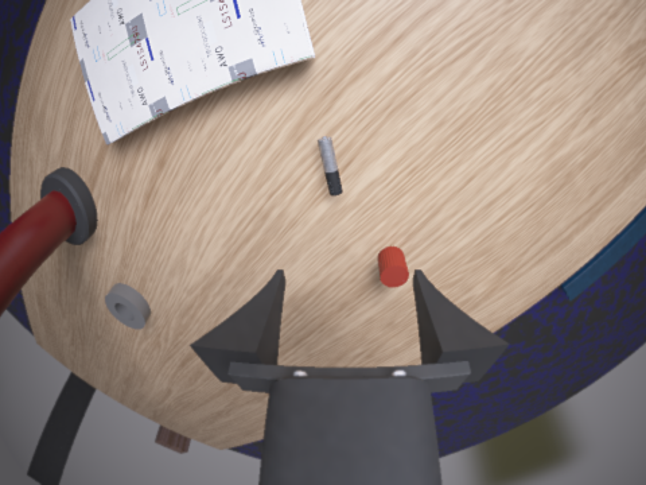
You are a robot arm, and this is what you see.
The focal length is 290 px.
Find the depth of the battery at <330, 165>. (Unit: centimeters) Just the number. 20.4
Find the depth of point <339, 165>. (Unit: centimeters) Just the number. 21.4
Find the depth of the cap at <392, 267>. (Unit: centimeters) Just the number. 22.9
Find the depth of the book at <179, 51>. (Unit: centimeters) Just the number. 15.2
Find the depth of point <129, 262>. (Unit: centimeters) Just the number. 28.8
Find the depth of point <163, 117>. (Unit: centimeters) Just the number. 19.8
